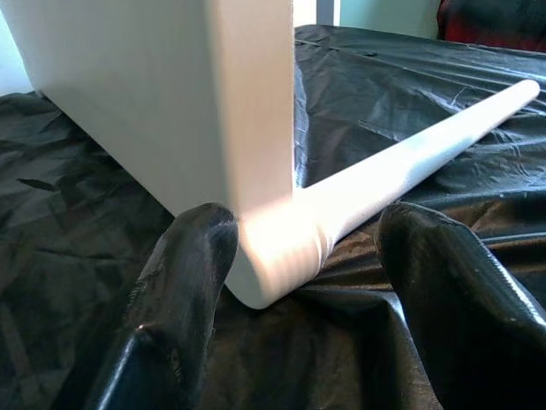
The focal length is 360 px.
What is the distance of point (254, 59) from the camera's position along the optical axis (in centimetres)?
13.0

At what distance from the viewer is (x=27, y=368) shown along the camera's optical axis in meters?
0.173

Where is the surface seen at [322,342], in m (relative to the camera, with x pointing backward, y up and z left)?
(-0.170, -0.065, -0.024)

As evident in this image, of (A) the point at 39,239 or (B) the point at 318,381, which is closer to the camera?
(B) the point at 318,381

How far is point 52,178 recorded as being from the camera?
32.0cm

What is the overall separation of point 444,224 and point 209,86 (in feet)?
0.313

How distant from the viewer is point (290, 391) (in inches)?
6.05

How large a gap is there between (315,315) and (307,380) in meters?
0.033

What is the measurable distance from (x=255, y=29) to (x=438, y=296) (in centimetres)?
10.3

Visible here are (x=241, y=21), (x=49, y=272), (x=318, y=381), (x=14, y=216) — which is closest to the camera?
(x=241, y=21)

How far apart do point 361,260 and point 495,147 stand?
0.211 meters

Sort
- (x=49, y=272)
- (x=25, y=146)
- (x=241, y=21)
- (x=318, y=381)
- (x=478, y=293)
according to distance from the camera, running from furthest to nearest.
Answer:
(x=25, y=146), (x=49, y=272), (x=318, y=381), (x=241, y=21), (x=478, y=293)

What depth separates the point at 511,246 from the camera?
214 millimetres

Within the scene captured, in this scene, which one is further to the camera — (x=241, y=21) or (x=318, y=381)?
(x=318, y=381)

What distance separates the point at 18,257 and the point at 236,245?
0.678 feet

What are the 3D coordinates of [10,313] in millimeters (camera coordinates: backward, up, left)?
(-201, -60, 147)

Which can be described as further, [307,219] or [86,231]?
[86,231]

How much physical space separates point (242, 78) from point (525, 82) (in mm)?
400

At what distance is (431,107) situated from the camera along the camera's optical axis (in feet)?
1.304

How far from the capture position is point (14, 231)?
10.23 inches

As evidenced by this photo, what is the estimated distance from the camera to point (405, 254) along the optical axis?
0.279ft

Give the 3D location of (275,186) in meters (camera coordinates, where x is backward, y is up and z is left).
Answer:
(-0.164, 0.008, -0.001)

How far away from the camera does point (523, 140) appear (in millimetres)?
329
